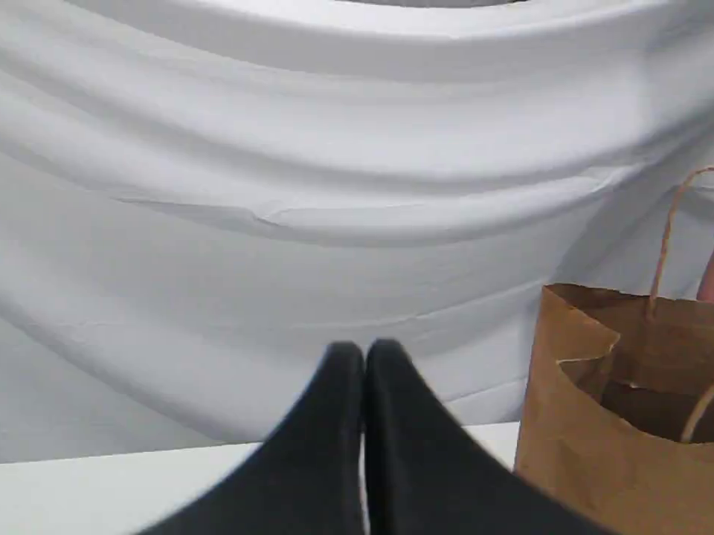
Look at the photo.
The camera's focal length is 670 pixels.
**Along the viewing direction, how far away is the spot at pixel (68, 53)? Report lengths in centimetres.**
93.5 centimetres

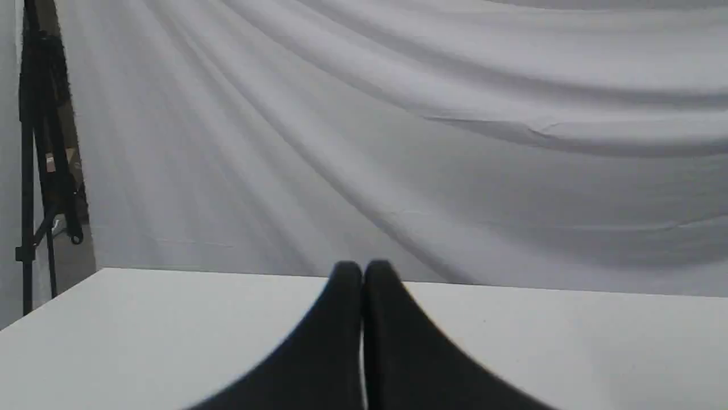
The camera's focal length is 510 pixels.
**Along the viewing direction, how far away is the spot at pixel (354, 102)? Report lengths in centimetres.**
109.4 centimetres

